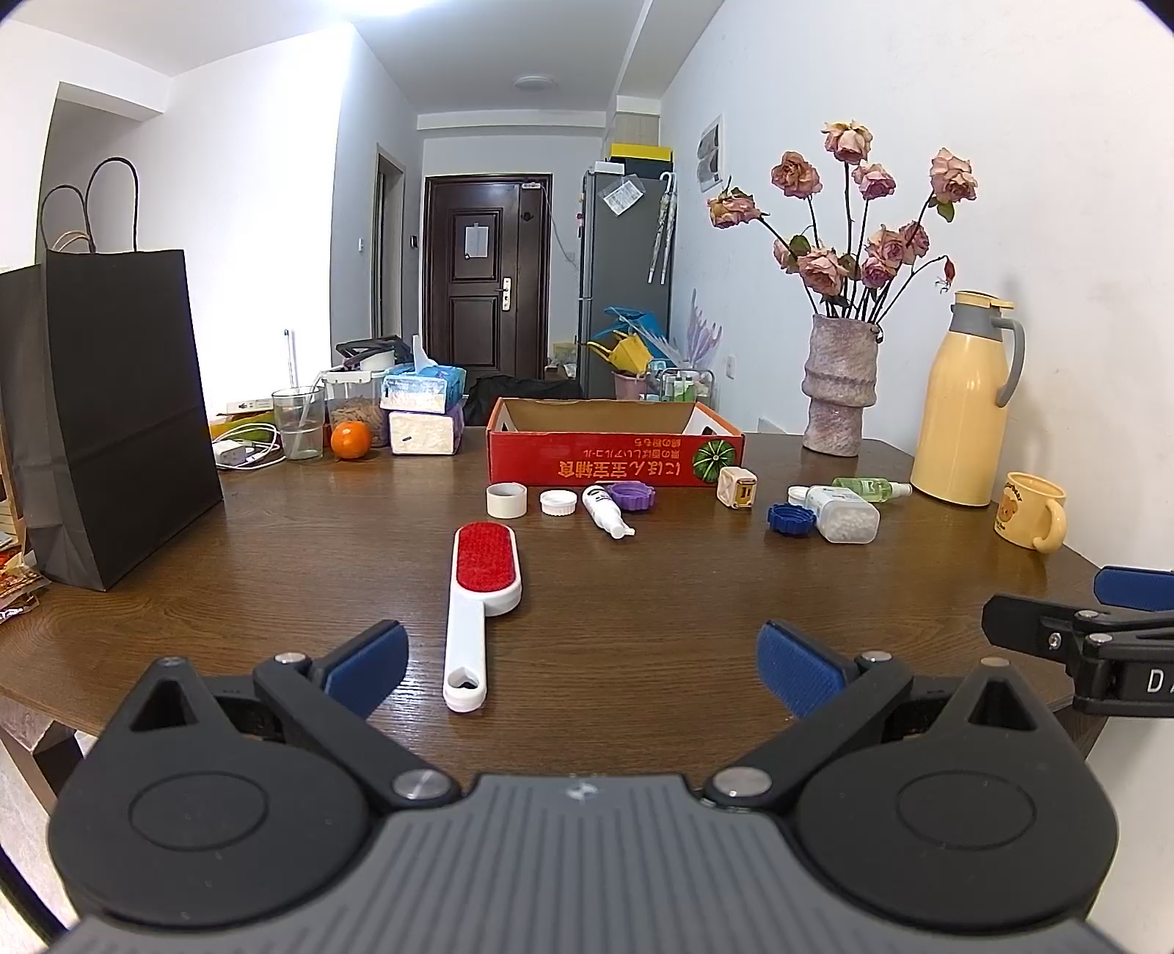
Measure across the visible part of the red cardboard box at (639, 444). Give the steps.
Physical size ≈ 32.4 cm
Opposite edges: (487, 441), (743, 447)
Apparent size = √((743 - 487)² + (447 - 441)²) = 256 px
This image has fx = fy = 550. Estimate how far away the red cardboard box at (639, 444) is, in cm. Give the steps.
Distance = focal length · physical size / apparent size = 550 · 32.4 / 256 = 69.6 cm
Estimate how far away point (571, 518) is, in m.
0.595
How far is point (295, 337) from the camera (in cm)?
268.8
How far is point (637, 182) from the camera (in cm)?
299.3
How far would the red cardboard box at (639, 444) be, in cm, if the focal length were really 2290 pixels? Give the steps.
Distance = focal length · physical size / apparent size = 2290 · 32.4 / 256 = 289.8 cm
